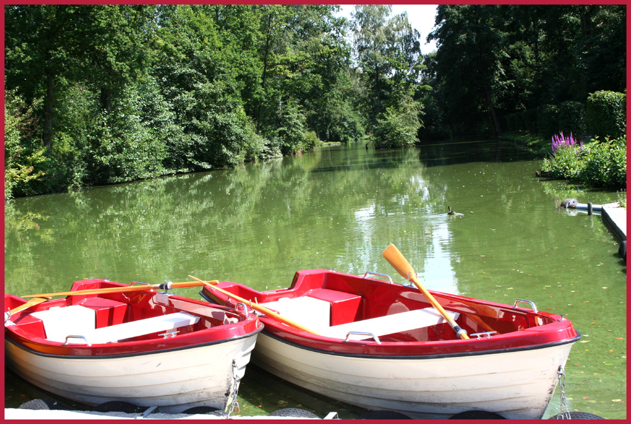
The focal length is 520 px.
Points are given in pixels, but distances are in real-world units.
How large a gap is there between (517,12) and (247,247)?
1400 inches

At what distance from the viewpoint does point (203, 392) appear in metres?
4.29

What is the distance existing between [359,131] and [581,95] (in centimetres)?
4979

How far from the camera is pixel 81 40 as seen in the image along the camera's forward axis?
2348 cm

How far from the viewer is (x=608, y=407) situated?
4.02m

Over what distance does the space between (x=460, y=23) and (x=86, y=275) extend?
4172cm

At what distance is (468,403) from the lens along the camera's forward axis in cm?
392

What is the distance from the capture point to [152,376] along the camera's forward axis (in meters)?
4.27

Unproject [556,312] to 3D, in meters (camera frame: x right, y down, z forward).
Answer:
(2.74, 1.14, 5.94)

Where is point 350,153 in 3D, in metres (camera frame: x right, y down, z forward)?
(2.93, -4.81, 43.47)

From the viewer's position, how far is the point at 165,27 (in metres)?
33.8

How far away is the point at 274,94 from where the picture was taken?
140ft

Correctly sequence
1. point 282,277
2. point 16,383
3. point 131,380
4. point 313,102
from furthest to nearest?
1. point 313,102
2. point 282,277
3. point 16,383
4. point 131,380

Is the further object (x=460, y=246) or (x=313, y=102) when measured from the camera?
(x=313, y=102)

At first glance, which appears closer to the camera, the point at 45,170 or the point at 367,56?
the point at 45,170

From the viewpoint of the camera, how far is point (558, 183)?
16.1 meters

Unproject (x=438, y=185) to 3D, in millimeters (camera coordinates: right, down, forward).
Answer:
(4202, -893, 17828)

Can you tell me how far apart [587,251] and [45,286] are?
8.87 metres

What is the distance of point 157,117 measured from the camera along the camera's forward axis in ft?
98.5

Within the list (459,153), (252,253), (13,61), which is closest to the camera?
(252,253)

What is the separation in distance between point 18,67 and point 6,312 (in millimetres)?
20114

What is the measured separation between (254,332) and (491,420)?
1.92m

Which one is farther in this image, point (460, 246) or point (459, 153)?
point (459, 153)
